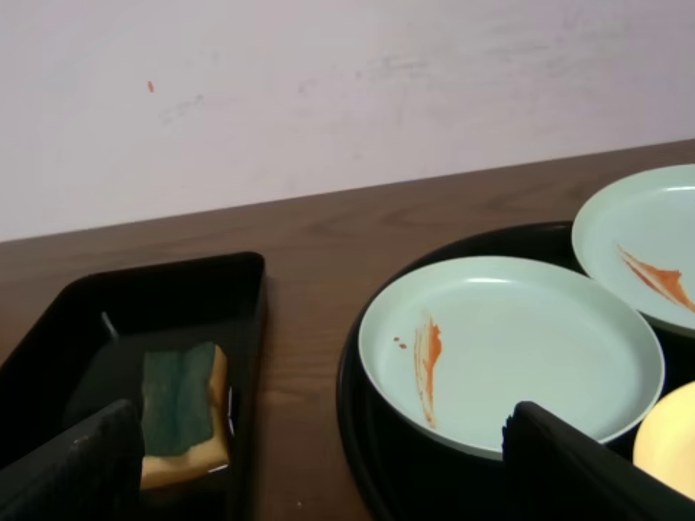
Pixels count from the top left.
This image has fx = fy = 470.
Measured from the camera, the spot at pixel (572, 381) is 11.7 in away.
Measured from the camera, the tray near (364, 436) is 11.1 in away.
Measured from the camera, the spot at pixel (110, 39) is 19.6 in away.
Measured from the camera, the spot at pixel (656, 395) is 10.3 in away.
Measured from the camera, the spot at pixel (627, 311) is 12.5 in away.
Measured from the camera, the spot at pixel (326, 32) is 20.2 in away.
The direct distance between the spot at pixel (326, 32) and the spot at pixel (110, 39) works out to 9.3 in.
